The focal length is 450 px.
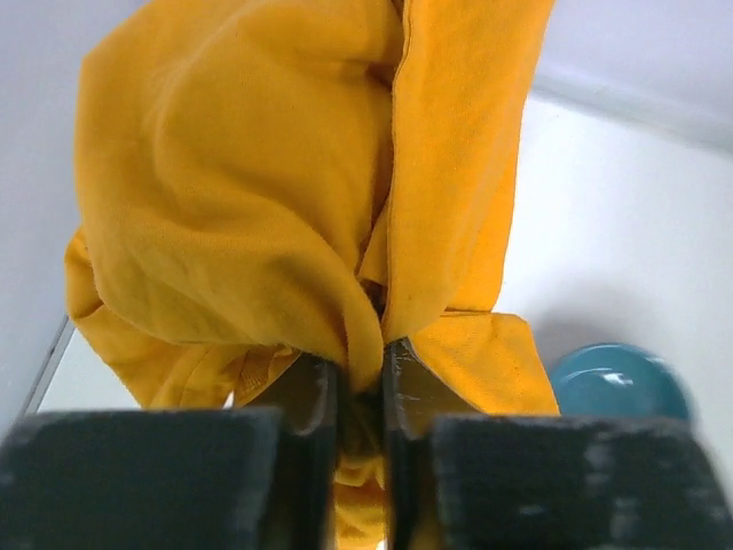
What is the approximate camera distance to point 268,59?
10.1cm

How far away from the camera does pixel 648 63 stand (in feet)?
1.166

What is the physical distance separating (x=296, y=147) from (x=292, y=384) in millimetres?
53

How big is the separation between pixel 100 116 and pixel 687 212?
45.6cm

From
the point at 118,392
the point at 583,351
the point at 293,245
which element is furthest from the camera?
the point at 118,392

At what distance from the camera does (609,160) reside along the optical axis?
0.407 metres

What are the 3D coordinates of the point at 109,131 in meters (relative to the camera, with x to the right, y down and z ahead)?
(-0.064, -0.036, 0.109)

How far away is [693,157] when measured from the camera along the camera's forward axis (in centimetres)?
40.7

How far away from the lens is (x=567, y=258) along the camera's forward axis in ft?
1.289

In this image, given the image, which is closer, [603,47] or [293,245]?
[293,245]

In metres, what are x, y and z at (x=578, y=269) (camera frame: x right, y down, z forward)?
(0.183, -0.008, 0.391)

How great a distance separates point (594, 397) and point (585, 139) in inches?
9.11

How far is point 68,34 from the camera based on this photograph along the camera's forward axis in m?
0.327

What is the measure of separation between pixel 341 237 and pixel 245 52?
0.047 m

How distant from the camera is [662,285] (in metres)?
0.387

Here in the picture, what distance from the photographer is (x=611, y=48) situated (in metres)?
0.353

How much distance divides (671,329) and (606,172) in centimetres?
14.9

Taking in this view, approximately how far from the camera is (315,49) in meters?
0.104

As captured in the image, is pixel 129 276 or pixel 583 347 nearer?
pixel 129 276

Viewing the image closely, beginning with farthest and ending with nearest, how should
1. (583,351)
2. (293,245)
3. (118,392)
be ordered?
(118,392) > (583,351) > (293,245)

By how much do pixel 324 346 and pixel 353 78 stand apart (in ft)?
0.220

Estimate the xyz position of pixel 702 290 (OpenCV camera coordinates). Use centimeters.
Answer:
(29.0, 1.0, 38.6)

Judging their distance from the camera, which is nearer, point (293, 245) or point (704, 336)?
point (293, 245)
